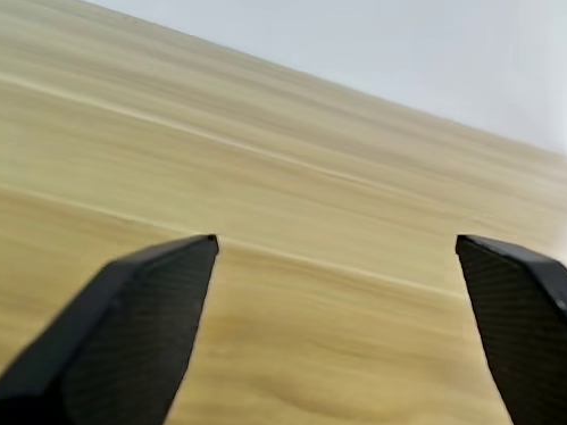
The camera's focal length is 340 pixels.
The distance from the camera to point (427, 71) is 48.1 centimeters.
Between point (91, 82) and point (209, 235), the one that comes first in depth is point (209, 235).
Point (461, 250) has a depth from the camera of 9.1 centimeters.
Taking depth into account, point (299, 156) and point (209, 235) are 20.5 centimeters apart.
The camera sees point (123, 261) at a depth of 6.9 centimeters.
